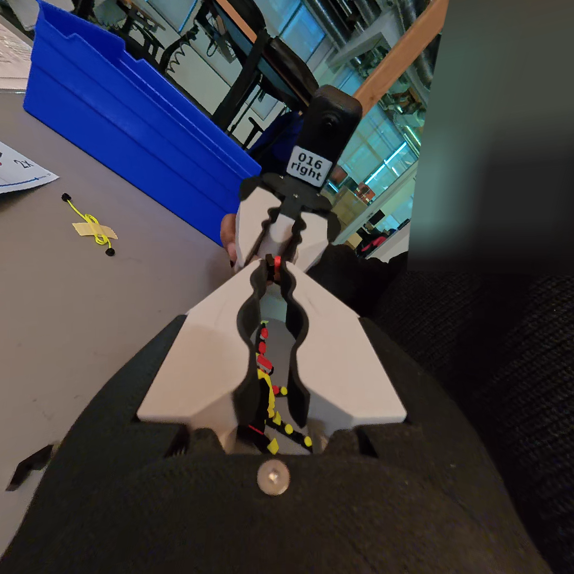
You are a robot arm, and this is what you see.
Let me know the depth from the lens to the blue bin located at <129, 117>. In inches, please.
11.8 inches
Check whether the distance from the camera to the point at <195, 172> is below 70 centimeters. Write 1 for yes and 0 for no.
1
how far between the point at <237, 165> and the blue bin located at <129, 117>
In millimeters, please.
236 millimeters
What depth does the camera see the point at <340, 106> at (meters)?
0.226 meters
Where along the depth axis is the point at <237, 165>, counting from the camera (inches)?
20.4 inches
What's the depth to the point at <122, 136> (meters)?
0.313 meters
